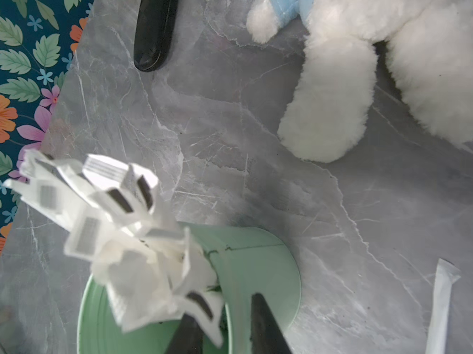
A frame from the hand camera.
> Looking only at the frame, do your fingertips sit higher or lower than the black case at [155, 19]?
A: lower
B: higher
A
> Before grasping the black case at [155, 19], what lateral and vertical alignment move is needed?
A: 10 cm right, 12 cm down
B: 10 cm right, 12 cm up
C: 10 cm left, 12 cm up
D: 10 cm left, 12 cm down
C
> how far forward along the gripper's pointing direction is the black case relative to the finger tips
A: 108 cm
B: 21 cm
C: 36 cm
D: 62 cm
C
